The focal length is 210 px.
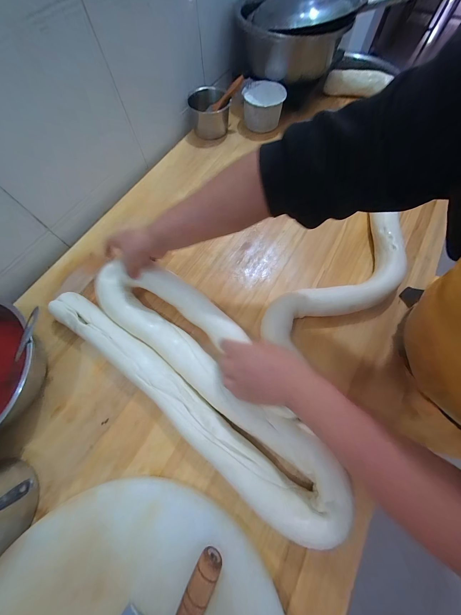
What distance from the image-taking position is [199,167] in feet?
2.046

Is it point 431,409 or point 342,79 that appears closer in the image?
point 431,409

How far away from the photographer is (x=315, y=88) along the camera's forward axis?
0.686 metres

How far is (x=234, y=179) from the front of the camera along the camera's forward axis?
0.952 feet

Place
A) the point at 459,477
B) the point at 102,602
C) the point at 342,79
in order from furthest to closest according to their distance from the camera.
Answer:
the point at 342,79 → the point at 102,602 → the point at 459,477

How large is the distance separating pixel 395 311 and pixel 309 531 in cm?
41.5

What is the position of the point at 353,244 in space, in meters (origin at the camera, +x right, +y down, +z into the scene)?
(0.300, -0.155, 0.515)

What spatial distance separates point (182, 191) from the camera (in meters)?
0.582

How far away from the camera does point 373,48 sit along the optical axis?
5.495 feet

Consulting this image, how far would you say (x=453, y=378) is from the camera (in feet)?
0.877

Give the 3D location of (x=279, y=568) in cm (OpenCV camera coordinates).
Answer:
(7.1, 38.3, 31.0)

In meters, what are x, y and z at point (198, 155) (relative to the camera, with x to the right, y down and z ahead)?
(-0.098, -0.460, 0.637)

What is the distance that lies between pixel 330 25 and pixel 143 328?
2.734 ft

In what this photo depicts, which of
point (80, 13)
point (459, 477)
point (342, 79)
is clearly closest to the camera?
point (459, 477)

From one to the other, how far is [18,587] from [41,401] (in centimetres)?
24.2

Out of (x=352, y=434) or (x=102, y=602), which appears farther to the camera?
(x=102, y=602)

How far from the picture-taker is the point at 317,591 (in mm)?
300

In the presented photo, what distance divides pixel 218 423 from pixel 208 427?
0.017 m

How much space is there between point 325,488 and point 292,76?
1007 millimetres

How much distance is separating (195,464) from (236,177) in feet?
1.511

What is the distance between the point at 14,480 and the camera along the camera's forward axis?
33.6 centimetres

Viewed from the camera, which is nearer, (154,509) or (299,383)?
(299,383)

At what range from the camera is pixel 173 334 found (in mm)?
398
